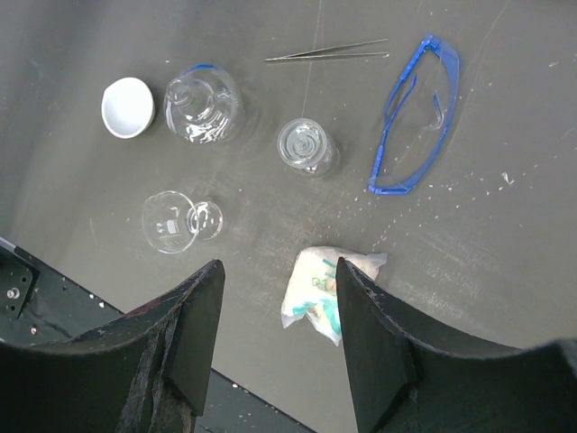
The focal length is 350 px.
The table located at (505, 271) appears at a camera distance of 32.3cm.
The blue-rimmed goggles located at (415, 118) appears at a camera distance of 33.7cm.
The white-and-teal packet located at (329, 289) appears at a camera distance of 32.5cm.
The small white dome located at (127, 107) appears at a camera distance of 38.6cm.
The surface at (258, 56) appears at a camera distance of 37.1cm.
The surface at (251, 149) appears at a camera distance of 37.5cm.
